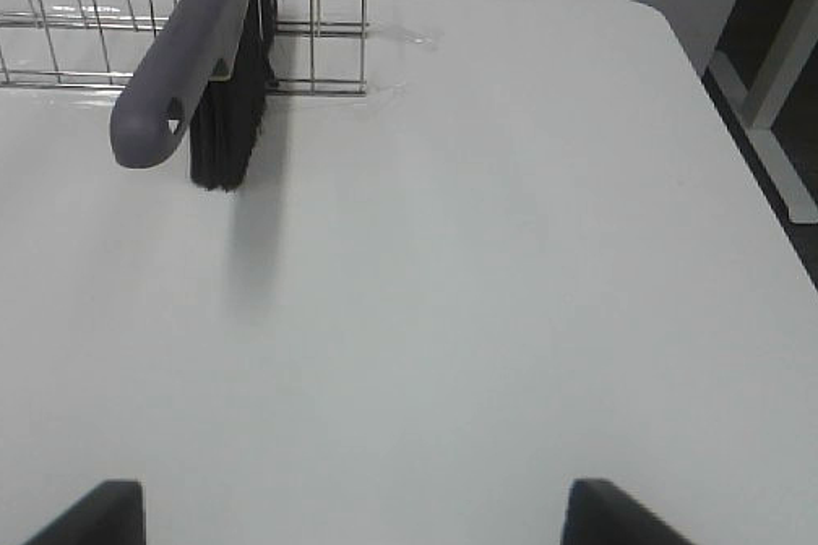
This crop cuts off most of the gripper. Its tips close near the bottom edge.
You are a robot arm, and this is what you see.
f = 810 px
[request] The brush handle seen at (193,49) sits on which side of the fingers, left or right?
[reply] The brush handle seen at (193,49)? left.
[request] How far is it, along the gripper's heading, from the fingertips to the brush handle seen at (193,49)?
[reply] Roughly 32.2 cm ahead of the tips.
